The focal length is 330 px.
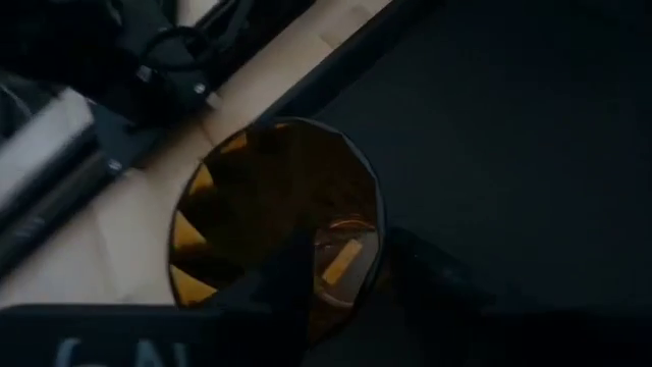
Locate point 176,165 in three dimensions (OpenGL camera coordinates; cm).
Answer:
(-14.1, 2.0, -30.5)

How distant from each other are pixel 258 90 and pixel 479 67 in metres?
0.183

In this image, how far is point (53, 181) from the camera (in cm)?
34.2

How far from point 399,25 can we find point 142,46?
0.232 m

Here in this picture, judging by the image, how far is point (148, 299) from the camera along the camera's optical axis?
0.881 feet

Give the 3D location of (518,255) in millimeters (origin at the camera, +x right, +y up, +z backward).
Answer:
(107, -39, -185)

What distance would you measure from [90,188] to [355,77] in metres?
0.281

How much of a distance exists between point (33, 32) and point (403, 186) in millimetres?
260

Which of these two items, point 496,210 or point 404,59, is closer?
point 496,210

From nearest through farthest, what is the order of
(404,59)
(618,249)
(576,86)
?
(618,249), (576,86), (404,59)

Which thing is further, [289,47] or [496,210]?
[289,47]

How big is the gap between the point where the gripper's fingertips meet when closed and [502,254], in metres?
0.121

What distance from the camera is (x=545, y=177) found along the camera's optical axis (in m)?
0.193

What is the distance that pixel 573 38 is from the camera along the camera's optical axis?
21.3 centimetres

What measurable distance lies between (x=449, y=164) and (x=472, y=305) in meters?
0.168

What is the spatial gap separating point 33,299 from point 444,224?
386 mm

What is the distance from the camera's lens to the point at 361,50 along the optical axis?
0.256 metres

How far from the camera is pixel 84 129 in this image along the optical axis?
1.120ft

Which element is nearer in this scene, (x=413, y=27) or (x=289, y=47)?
(x=413, y=27)

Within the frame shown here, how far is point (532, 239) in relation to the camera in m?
0.186

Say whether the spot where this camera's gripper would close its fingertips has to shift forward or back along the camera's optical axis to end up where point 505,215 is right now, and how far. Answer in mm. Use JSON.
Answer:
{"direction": "forward", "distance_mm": 85}

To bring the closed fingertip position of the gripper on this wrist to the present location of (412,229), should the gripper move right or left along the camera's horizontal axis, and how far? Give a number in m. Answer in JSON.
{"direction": "right", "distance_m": 0.043}

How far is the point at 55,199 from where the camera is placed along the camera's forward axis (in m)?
0.332

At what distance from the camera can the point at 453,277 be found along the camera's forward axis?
70 millimetres

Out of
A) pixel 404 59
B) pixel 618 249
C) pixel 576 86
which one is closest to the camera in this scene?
pixel 618 249

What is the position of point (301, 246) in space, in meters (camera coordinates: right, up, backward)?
(-0.007, -0.016, -0.086)

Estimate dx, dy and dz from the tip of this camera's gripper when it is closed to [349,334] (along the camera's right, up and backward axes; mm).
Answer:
(3, -72, -94)
